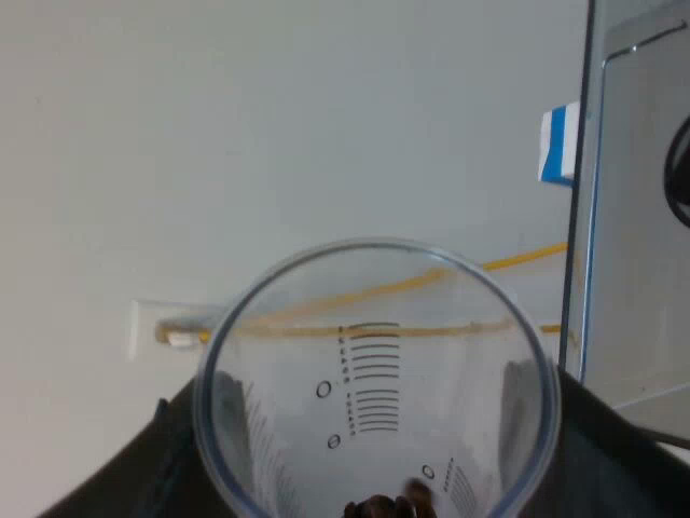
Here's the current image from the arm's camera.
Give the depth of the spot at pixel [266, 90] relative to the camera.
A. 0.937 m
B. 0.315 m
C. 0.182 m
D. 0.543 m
A
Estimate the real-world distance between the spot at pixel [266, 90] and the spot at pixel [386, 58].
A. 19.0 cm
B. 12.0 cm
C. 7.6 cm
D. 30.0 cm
A
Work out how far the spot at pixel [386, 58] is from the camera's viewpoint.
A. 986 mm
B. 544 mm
A
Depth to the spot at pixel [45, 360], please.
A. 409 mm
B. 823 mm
B
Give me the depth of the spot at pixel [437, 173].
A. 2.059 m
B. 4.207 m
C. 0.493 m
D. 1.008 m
D
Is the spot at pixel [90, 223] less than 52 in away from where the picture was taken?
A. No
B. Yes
B
